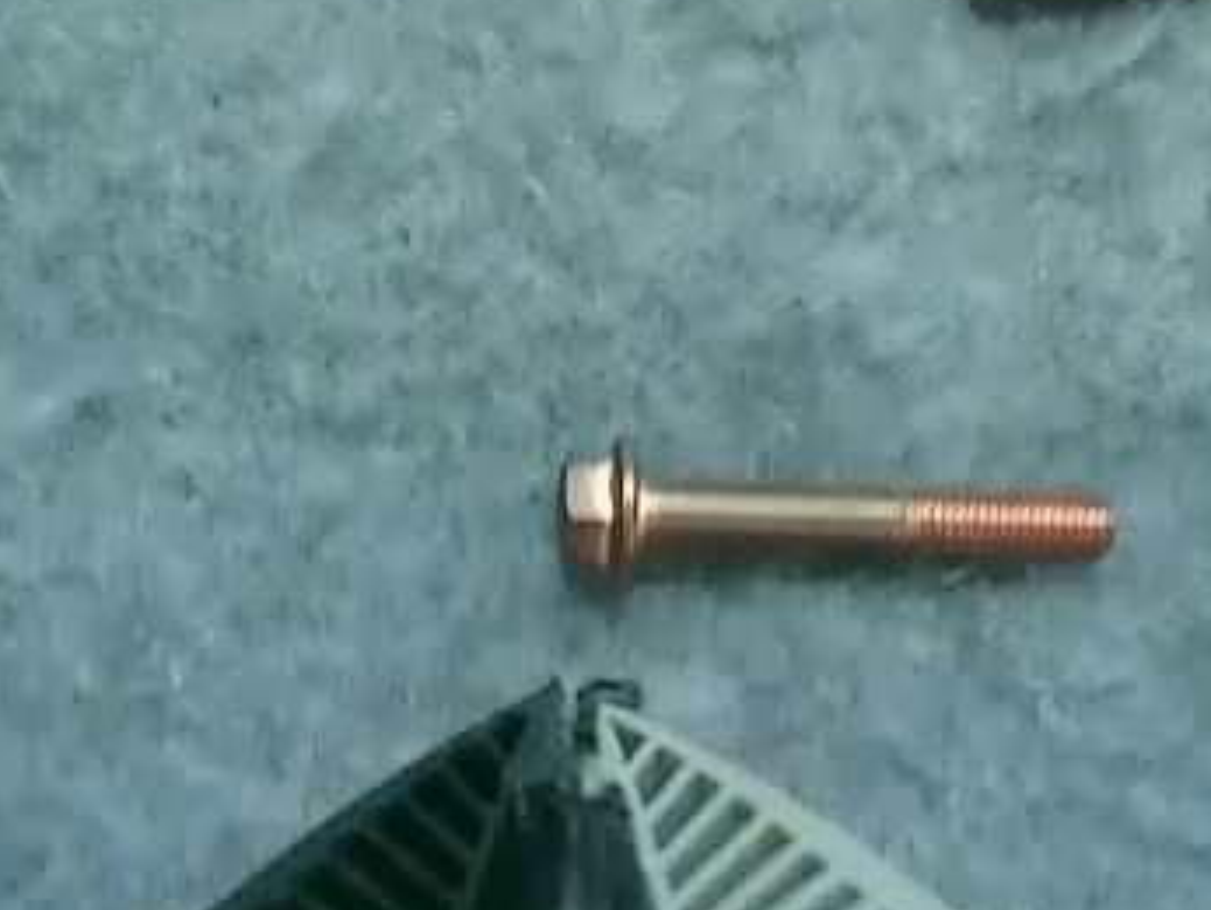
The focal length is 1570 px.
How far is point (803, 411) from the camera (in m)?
0.22
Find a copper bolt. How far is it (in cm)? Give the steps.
Pixel: (628, 523)
Opposite edges: (561, 507), (1107, 507)
Size in the image = 1107 - 561 = 546 px
True size: about 7.4 cm
Distance from the camera = focal length * true size / size in the image = 1570 * 7.4 / 546 = 21.3 cm
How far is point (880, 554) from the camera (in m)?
0.21
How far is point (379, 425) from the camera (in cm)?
21.4
